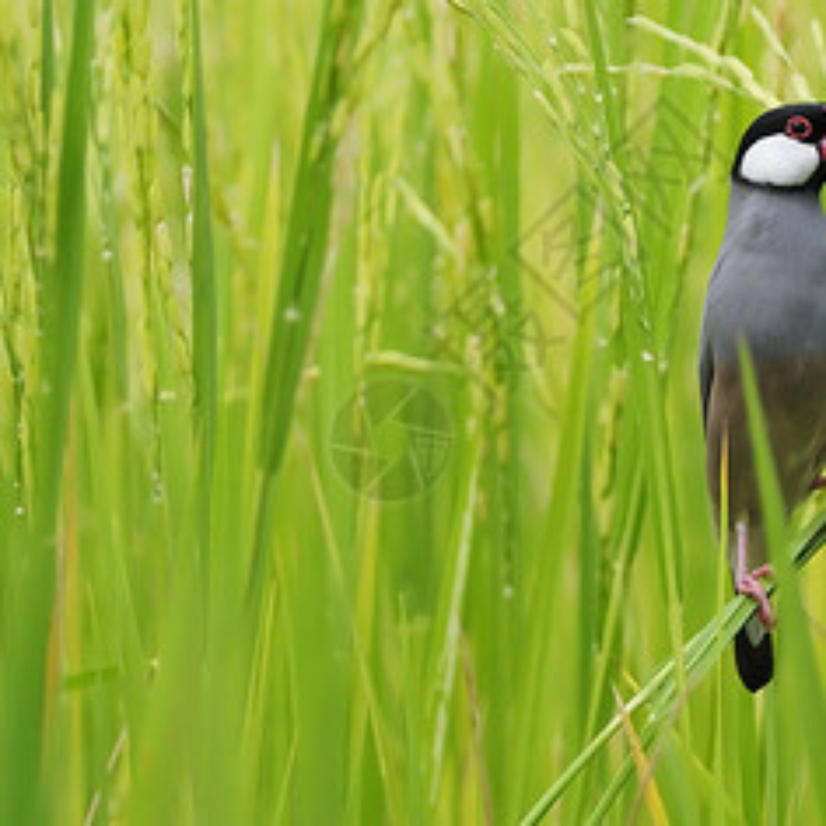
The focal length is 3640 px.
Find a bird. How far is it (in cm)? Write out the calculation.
Pixel: (775, 341)
Opposite edges: (754, 691), (796, 110)
Size in the image = √((796 − 754)² + (691 − 110)²) = 583 px
Actual size ≈ 14.0 cm
Distance from the camera = focal length × actual size / size in the image = 3640 × 14.0 / 583 = 87.4 cm
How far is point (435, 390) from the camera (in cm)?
101.5
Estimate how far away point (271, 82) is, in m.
1.131
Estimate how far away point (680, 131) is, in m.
0.941
